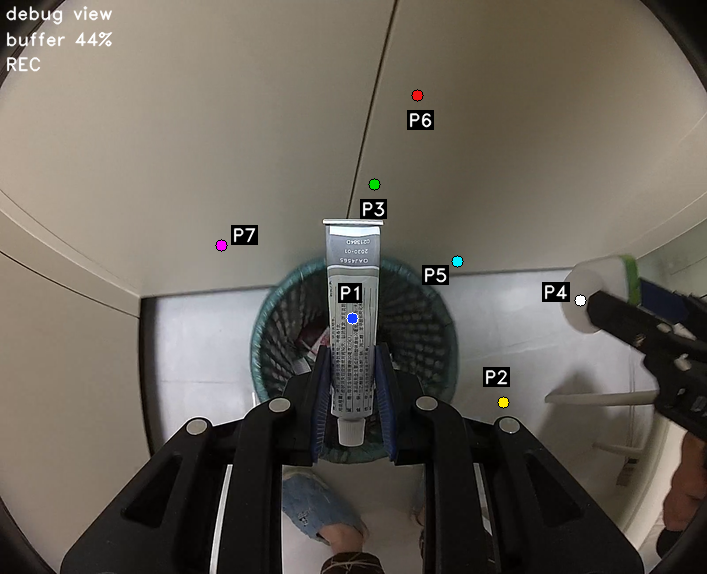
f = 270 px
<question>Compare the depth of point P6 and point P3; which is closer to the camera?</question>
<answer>point P6</answer>
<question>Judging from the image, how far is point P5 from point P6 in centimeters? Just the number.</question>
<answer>36.9</answer>
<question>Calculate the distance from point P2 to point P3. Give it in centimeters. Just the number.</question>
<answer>64.7</answer>
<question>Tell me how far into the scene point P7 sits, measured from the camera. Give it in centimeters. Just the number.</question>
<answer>31.8</answer>
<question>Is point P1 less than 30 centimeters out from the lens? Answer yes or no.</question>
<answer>yes</answer>
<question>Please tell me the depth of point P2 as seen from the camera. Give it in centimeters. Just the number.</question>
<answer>59.1</answer>
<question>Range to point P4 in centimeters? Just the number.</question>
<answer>11.0</answer>
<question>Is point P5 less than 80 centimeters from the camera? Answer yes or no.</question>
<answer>yes</answer>
